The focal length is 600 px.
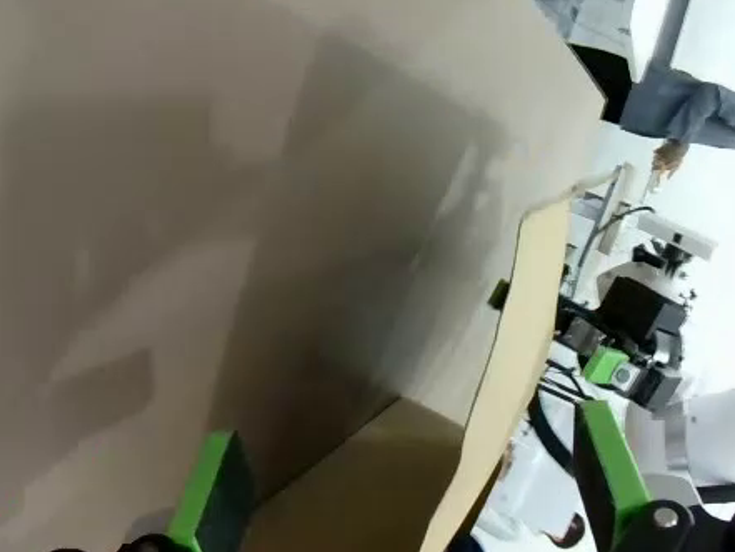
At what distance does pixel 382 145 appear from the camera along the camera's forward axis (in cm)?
23.2

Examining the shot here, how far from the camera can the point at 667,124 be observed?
7.032 ft

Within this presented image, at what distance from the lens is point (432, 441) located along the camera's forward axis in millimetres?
375

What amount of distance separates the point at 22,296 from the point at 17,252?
1.0cm

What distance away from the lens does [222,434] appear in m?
0.139

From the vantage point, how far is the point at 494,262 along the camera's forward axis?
52.3 centimetres

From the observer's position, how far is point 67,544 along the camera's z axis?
5.98 inches

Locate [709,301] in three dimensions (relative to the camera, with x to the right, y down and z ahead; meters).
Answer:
(2.249, 0.178, 3.558)

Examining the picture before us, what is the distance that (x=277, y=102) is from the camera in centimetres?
16.3

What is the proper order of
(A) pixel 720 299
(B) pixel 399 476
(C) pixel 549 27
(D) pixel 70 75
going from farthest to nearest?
(A) pixel 720 299, (C) pixel 549 27, (B) pixel 399 476, (D) pixel 70 75

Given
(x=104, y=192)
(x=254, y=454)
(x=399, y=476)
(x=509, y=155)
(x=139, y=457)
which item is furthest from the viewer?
(x=509, y=155)

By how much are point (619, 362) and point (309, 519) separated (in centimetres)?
22.3

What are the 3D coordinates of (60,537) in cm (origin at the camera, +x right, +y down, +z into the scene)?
(-8.9, 7.5, 14.8)

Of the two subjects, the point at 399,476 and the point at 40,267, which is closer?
the point at 40,267

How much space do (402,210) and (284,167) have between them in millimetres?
109

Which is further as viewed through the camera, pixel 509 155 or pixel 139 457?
pixel 509 155

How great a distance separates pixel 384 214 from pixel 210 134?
5.00 inches

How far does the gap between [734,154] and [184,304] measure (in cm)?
396.4

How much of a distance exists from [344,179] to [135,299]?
0.316ft

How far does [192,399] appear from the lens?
0.187 metres

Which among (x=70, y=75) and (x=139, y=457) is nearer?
(x=70, y=75)

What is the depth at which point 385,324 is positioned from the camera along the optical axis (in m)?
0.325

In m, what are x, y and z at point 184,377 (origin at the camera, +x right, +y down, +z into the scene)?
(-0.056, 0.031, 0.177)
